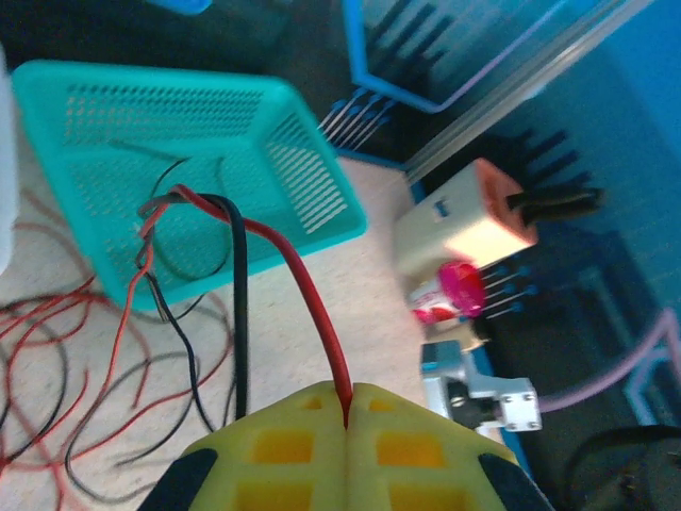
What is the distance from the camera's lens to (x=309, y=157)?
0.609 meters

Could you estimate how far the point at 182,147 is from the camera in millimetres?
565

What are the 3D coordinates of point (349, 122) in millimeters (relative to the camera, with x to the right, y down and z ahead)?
(17, -241, 757)

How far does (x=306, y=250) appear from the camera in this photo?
0.489 m

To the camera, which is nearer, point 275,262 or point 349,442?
point 349,442

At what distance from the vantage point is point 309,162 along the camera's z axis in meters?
0.610

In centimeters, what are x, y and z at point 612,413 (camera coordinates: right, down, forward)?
(42.8, 24.9, 64.5)

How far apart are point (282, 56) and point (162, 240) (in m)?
0.308

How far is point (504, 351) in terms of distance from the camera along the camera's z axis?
78.3 cm

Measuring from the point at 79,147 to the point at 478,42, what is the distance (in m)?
0.595

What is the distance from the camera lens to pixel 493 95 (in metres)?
0.776

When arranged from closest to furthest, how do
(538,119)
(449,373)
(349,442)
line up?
(349,442)
(449,373)
(538,119)

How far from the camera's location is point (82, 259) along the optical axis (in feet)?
1.418

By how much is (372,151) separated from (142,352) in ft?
1.986

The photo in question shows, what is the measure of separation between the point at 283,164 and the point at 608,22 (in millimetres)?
551

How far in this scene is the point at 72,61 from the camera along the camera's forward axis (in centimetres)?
50.1

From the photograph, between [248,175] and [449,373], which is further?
[248,175]
